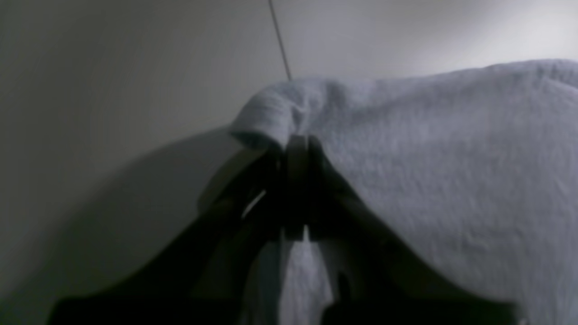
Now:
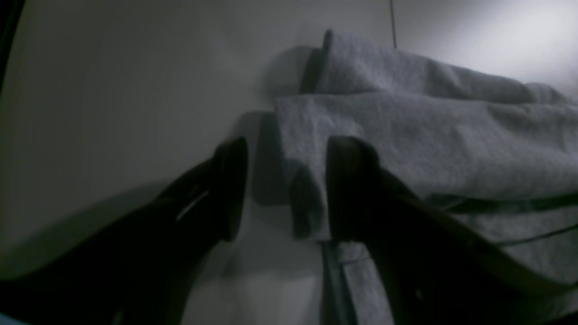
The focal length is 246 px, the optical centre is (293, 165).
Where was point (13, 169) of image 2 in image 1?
out of view
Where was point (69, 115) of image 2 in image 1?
out of view
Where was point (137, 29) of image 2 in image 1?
out of view
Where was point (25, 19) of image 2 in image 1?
out of view
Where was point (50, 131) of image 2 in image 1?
out of view
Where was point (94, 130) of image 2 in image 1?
out of view
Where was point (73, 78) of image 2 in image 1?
out of view
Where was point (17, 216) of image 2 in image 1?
out of view
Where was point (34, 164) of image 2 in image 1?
out of view
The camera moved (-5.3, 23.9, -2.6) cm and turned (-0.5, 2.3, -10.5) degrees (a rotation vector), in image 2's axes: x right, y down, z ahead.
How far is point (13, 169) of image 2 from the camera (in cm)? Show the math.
Same point in image 1: out of view, so can't triangulate
Depth by eye ≈ 11.0 cm
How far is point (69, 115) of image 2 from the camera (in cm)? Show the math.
Same point in image 1: out of view, so can't triangulate
Depth by eye ≈ 11.7 cm
